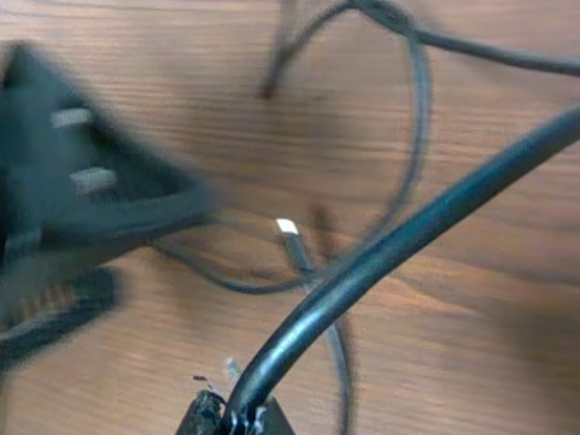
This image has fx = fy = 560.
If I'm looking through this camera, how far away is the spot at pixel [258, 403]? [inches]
3.5 in

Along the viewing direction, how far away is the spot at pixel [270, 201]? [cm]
31.0 cm

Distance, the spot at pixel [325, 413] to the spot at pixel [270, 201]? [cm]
11.6 cm

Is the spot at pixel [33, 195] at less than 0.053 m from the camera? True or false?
false

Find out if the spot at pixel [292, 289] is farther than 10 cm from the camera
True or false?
true

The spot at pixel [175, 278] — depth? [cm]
30.2 cm

